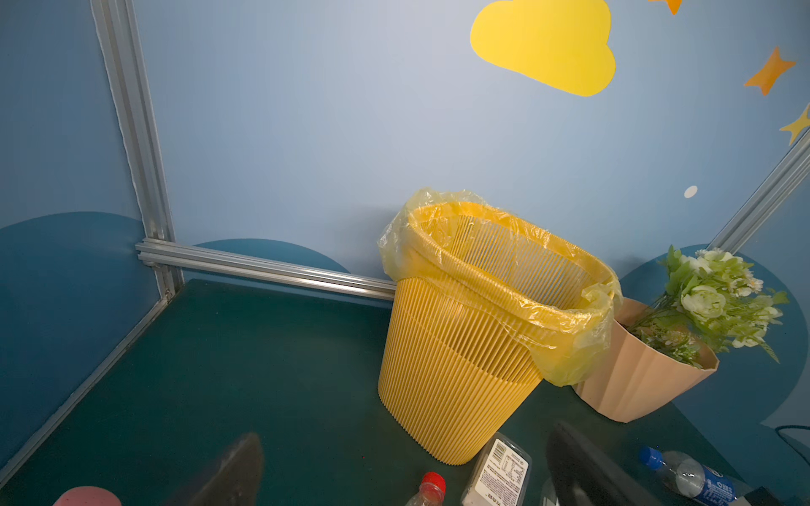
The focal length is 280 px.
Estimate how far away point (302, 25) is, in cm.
39.1
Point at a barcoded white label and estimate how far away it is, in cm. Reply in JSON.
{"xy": [499, 483], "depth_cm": 38.2}
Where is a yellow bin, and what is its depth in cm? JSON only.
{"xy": [502, 317], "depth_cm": 28.0}
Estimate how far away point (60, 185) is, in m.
0.353
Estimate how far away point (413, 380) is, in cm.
39.9
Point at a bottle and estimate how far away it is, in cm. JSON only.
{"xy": [693, 480], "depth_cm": 45.2}
